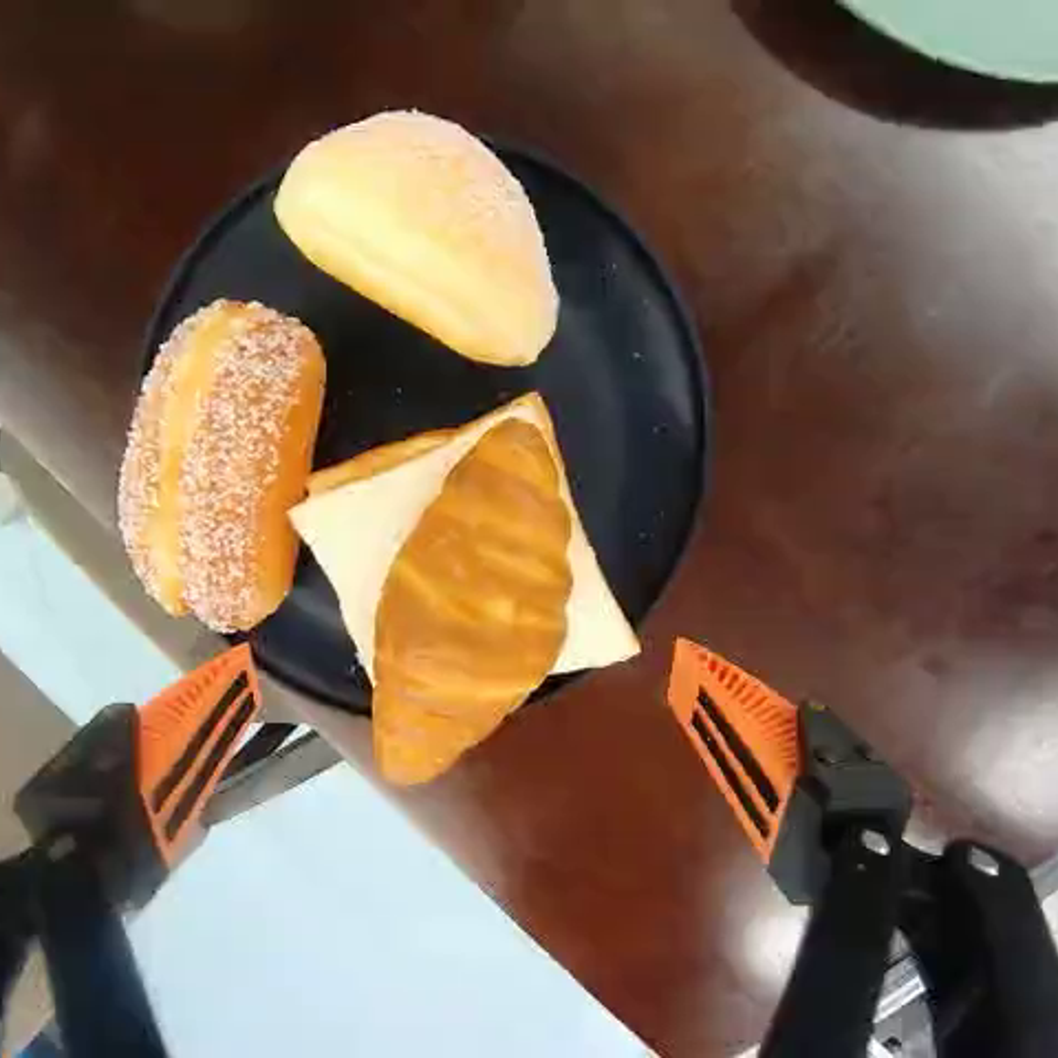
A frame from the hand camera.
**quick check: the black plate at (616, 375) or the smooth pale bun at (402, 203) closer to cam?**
the smooth pale bun

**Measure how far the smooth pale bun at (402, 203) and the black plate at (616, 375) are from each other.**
4.2in

